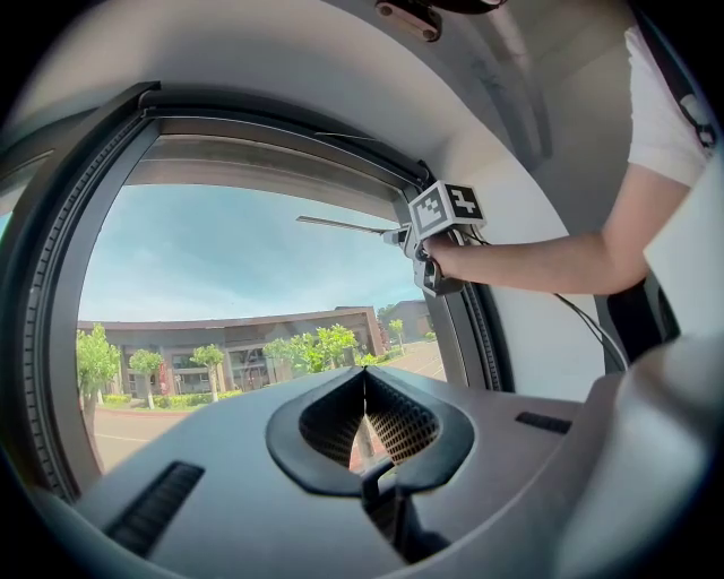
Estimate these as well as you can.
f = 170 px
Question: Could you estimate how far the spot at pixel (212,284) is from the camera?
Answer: 27 centimetres.

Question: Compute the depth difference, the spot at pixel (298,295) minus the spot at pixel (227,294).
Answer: 8 centimetres.

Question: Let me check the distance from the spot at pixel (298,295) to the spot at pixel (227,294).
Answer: 15 centimetres.

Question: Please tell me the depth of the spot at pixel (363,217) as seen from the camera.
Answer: 53 centimetres.

